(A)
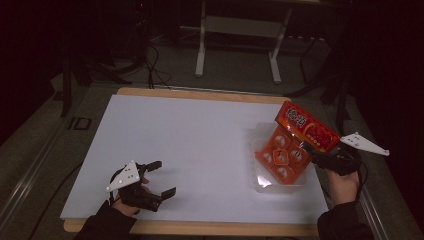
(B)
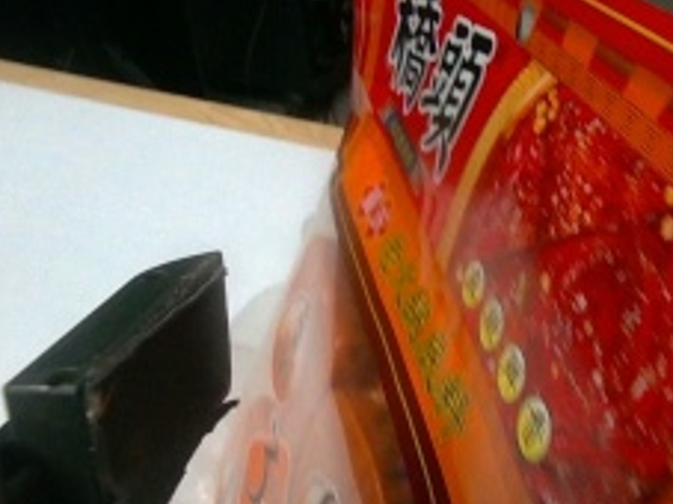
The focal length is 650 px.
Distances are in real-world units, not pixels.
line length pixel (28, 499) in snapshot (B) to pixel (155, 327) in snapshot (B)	2 cm.
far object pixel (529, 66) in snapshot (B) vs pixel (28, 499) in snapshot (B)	Pixel (529, 66) in snapshot (B).
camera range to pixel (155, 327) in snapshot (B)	7 cm.
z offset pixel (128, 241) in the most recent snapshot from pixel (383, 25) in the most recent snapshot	27 cm.
